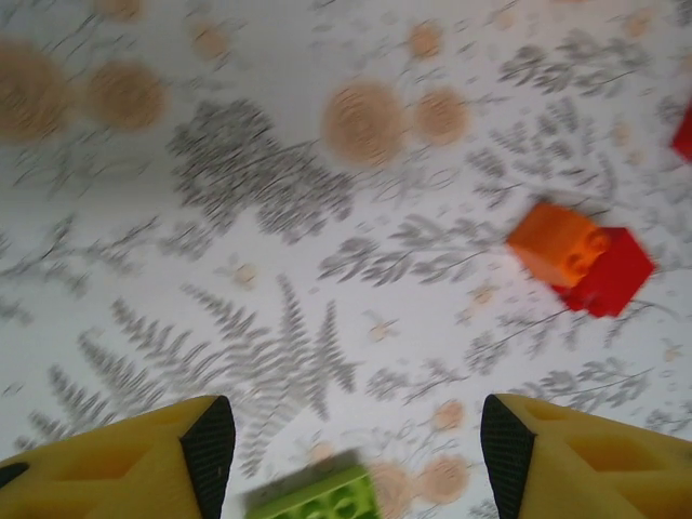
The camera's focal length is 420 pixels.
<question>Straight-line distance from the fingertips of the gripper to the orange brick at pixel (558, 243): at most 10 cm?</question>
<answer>No.</answer>
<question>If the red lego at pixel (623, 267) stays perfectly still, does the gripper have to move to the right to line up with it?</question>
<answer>Yes.</answer>
